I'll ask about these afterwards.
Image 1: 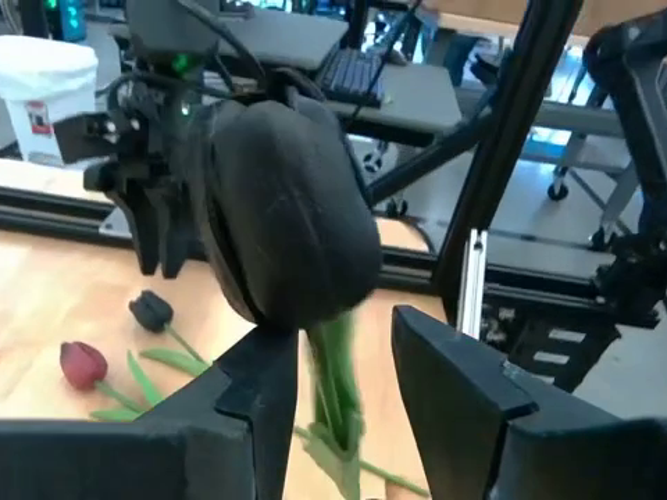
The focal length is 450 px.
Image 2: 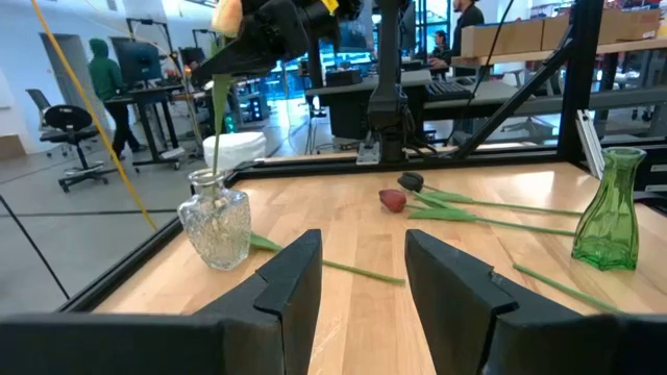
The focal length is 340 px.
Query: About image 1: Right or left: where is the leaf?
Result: left
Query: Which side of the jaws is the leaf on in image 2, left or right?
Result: right
